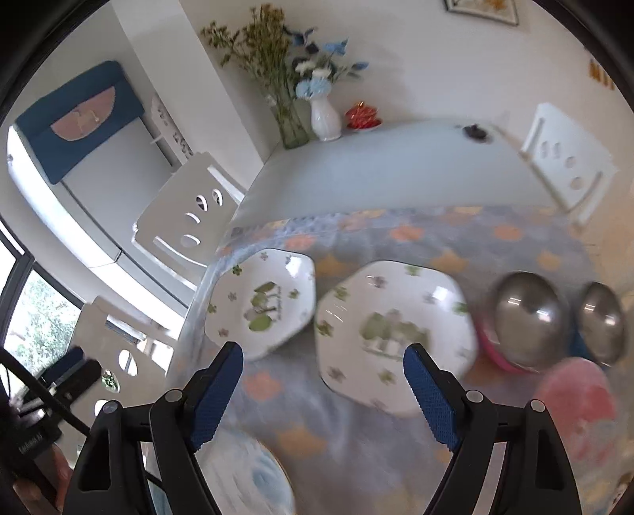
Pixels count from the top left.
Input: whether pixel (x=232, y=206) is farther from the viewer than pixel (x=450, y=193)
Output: yes
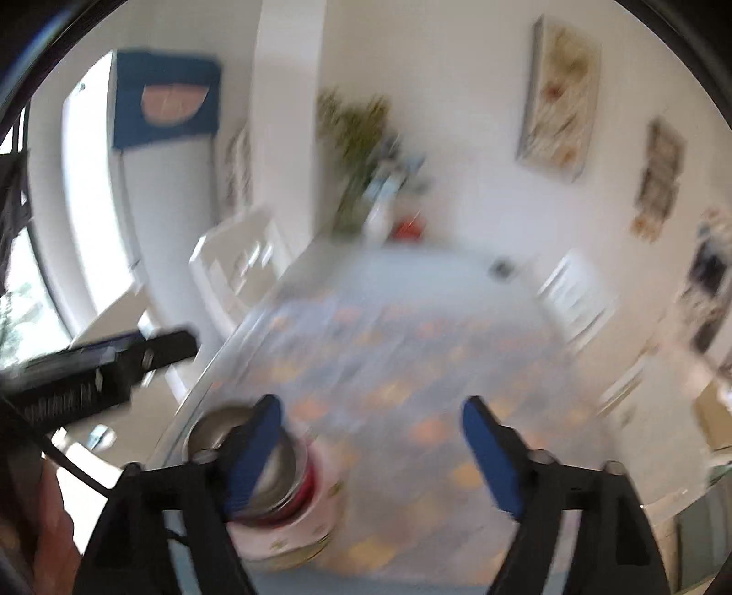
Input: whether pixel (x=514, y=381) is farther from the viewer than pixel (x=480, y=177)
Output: no
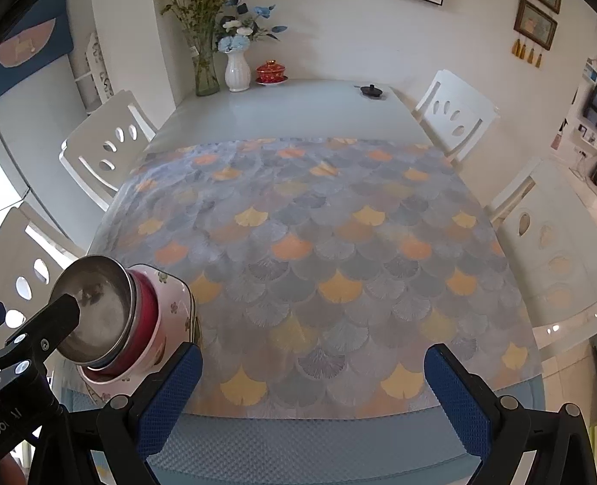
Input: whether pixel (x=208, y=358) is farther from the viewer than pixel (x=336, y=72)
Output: no
